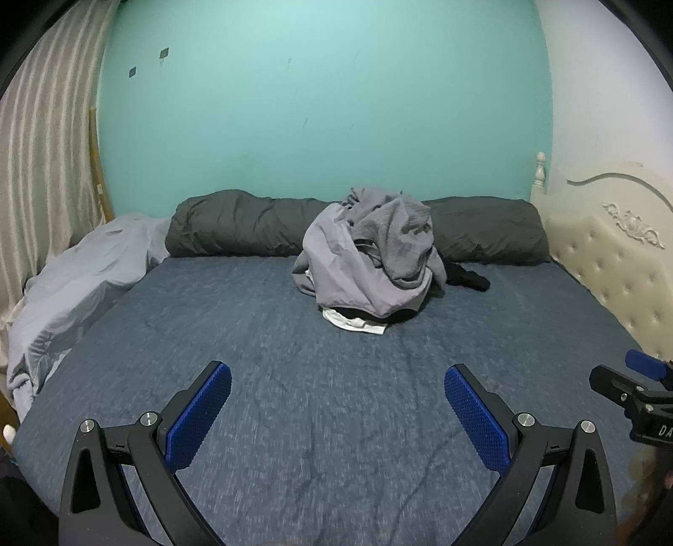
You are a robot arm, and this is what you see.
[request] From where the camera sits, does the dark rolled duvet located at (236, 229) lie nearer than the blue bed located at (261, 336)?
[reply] No.
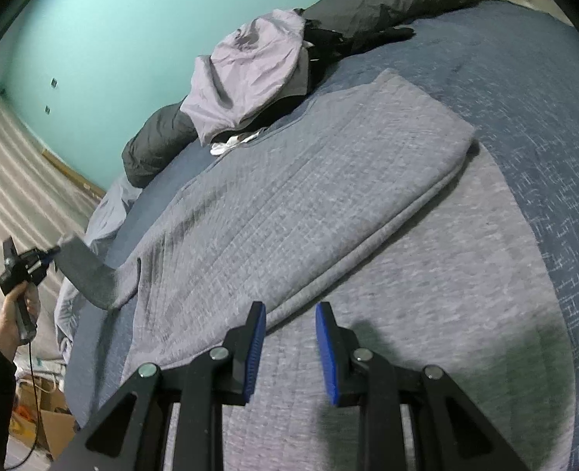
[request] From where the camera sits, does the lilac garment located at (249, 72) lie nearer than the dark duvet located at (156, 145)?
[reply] Yes.
